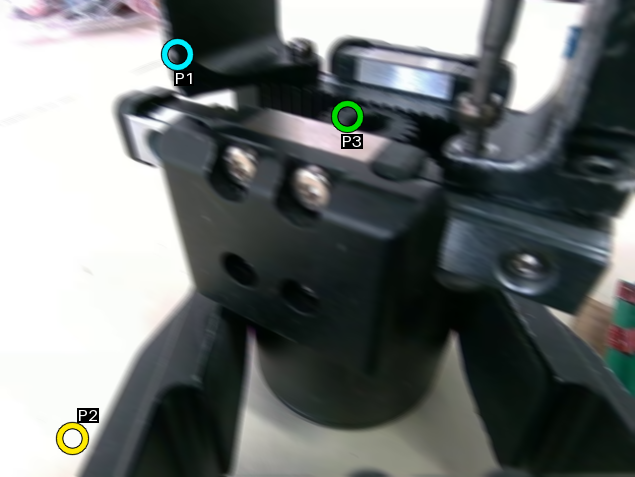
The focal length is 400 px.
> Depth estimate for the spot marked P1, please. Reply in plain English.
The range from the camera to the spot marked P1 is 6 cm.
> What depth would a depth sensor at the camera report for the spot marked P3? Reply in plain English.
Seen from the camera, the spot marked P3 lies at a depth of 6 cm.
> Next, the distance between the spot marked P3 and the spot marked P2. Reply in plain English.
The vector from the spot marked P3 to the spot marked P2 has a length of 9 cm.
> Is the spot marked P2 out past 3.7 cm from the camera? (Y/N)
Y.
